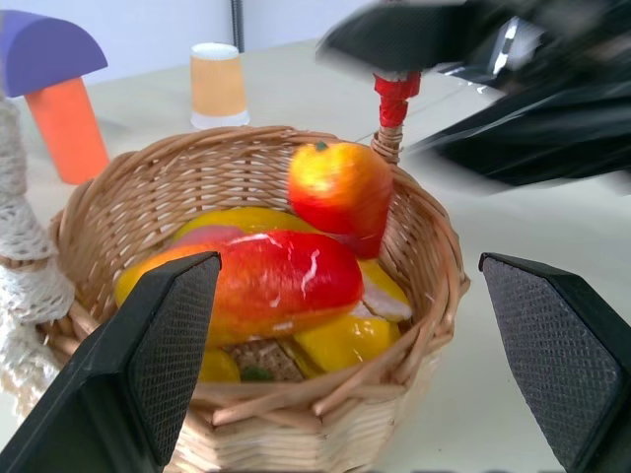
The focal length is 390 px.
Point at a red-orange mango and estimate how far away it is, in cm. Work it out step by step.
Pixel: (338, 195)
Endpoints: (287, 187), (388, 207)
Apparent span = sqrt((388 - 287)^2 + (207 - 187)^2) = 103 px
Real span ≈ 5.1 cm
Depth = focal length * real span / apparent span = 390 * 5.1 / 103 = 19.3 cm
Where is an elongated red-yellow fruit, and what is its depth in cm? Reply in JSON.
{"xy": [266, 282], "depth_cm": 16.8}
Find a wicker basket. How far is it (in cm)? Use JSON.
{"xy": [414, 286], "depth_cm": 22.0}
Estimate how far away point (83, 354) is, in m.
0.061
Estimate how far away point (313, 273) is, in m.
0.173
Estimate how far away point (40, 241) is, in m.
0.128
